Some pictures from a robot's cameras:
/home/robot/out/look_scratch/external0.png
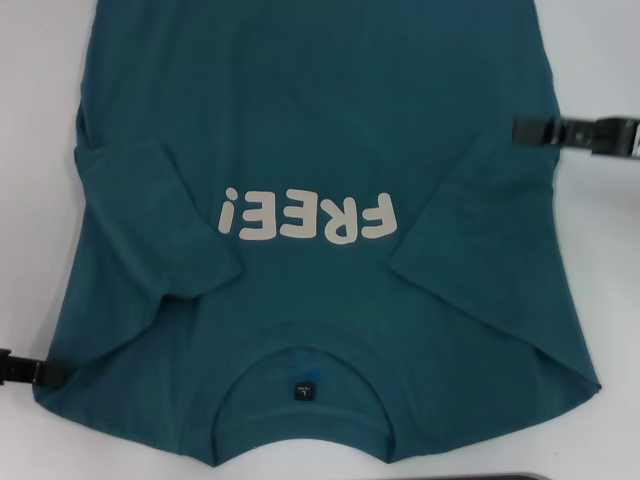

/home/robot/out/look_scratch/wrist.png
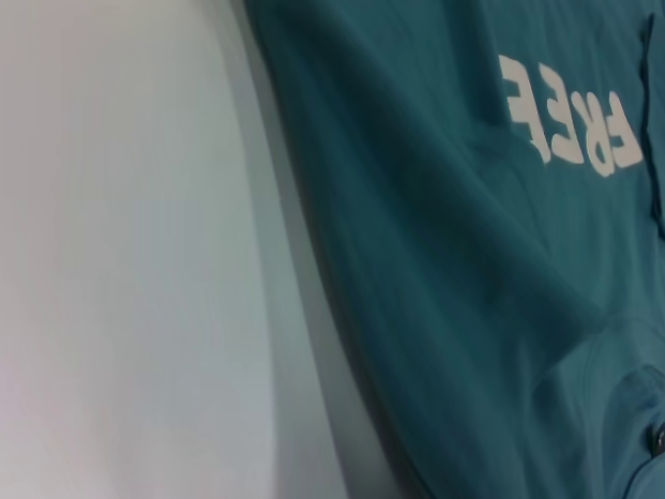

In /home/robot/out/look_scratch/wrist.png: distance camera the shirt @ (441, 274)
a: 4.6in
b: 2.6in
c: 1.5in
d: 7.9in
d
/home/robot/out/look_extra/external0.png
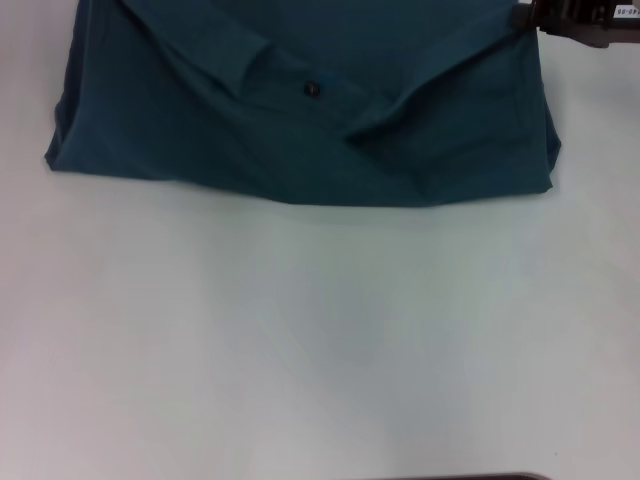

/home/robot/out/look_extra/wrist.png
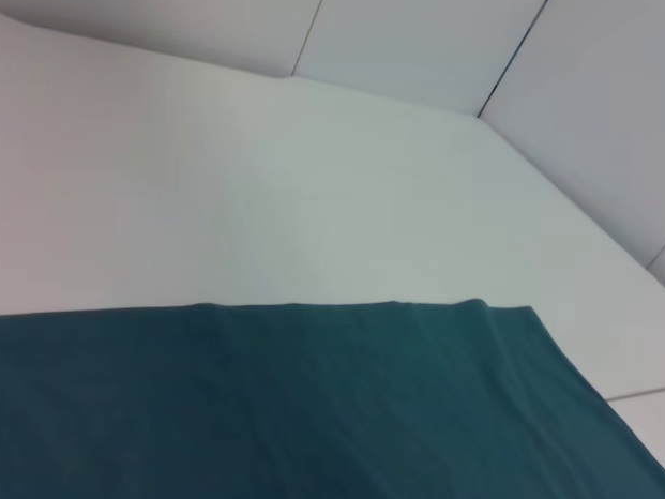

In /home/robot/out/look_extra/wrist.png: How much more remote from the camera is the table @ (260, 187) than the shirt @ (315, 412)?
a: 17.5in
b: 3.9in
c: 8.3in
c
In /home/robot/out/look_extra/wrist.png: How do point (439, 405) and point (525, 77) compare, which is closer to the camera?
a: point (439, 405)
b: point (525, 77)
a
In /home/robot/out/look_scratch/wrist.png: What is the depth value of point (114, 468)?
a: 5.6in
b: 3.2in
a
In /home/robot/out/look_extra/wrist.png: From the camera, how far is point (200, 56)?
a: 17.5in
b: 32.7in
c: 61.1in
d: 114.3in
b
